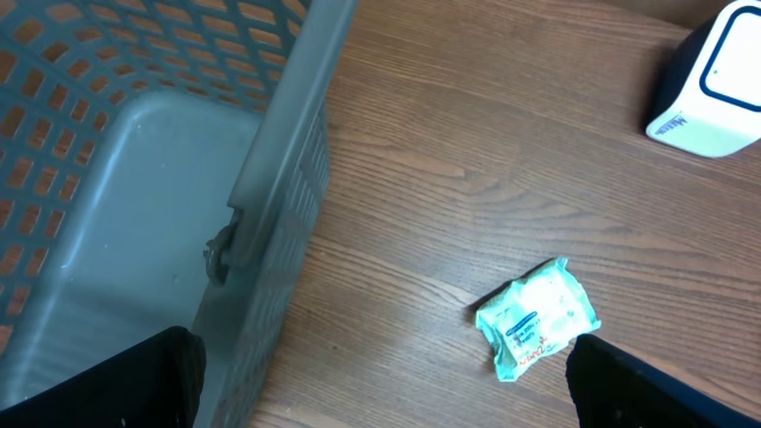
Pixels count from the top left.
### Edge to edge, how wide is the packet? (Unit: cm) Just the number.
7.4

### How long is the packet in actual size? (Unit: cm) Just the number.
10.3

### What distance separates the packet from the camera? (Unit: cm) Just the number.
36.7

